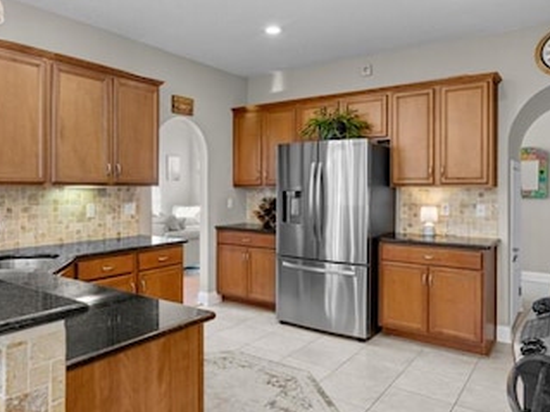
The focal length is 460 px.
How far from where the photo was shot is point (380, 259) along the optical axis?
173 inches

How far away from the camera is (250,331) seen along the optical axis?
4447 mm

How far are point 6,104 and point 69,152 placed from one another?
1.90 feet

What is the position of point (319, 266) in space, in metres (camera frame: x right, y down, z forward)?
(0.39, 0.56, 4.45)

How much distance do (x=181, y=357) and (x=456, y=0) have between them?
331 centimetres

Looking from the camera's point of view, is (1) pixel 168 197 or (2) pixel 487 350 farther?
(1) pixel 168 197

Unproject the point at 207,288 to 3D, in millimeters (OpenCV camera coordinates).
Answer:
(-813, 957, 5408)

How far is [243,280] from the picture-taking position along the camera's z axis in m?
5.22

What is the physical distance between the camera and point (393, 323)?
14.3ft

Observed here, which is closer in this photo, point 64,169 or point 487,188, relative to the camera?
point 64,169

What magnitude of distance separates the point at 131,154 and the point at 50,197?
76cm

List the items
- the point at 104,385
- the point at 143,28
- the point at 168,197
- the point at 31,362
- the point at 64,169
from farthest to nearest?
the point at 168,197 → the point at 143,28 → the point at 64,169 → the point at 104,385 → the point at 31,362

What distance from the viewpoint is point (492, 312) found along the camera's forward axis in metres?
4.26

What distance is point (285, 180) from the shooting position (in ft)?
15.3

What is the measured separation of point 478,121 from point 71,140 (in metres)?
3.41

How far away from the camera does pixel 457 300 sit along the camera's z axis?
4050 mm

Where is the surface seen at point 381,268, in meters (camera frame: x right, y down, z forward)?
(0.95, 0.55, 4.38)

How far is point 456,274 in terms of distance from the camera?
4.05m

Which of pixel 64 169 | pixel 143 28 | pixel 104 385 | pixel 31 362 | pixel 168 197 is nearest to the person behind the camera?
pixel 31 362

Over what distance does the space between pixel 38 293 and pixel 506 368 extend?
373 centimetres

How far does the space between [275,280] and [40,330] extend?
4056 mm

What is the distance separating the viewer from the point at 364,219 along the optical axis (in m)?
4.24
